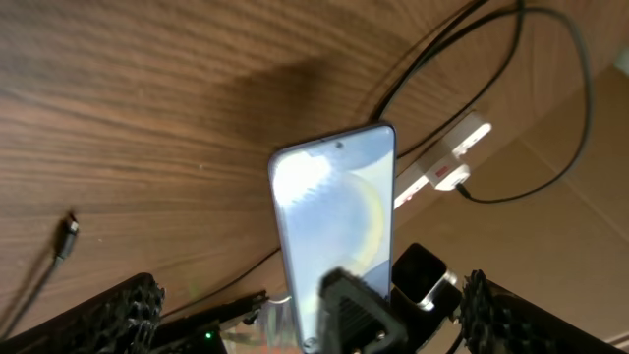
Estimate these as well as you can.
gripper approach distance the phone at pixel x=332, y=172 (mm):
77
